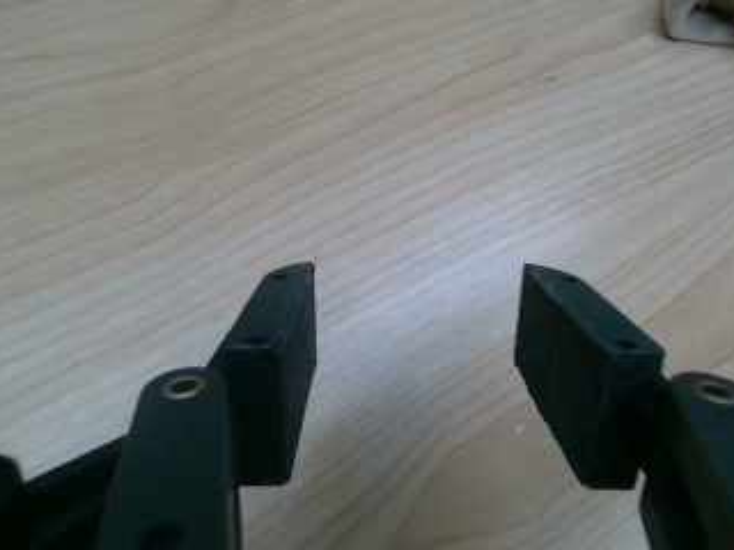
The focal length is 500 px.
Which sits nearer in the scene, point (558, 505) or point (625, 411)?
point (625, 411)

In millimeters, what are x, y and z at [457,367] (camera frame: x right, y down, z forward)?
(24, 25, 133)

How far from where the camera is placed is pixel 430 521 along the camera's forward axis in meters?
0.113

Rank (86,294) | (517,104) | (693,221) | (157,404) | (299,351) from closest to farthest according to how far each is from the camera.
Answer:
(157,404)
(299,351)
(86,294)
(693,221)
(517,104)

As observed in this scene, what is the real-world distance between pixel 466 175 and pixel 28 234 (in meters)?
0.141

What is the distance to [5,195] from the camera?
0.159 m

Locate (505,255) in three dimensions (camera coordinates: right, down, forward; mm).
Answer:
(43, -6, 153)

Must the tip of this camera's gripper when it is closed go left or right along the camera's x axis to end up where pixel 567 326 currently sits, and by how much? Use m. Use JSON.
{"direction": "right", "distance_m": 0.022}

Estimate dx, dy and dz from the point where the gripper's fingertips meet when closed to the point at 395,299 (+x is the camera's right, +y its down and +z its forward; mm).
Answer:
(-2, 0, 31)

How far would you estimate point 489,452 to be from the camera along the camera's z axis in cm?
12.1

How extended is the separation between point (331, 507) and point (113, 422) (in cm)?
5.8

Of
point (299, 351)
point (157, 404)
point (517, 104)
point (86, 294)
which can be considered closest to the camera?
point (157, 404)

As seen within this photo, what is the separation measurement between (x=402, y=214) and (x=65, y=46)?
0.525 ft

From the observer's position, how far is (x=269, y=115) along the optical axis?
183mm

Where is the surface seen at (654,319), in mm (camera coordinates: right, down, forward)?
(83, 13, 143)

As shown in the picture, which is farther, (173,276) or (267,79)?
(267,79)

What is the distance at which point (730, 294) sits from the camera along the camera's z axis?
0.148 metres

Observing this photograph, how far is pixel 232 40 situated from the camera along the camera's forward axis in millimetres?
208

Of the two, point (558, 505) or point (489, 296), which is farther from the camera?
point (489, 296)

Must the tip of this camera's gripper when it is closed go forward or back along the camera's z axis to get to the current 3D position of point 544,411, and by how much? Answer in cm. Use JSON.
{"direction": "back", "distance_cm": 2.4}

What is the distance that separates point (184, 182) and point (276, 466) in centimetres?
11.6

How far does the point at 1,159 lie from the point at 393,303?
143mm

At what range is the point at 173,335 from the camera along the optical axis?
135 mm

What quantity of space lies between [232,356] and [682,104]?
0.674ft

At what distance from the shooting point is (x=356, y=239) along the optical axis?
15.4 cm

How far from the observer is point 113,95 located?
0.615 feet

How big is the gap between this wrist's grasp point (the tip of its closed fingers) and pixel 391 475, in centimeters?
4.2
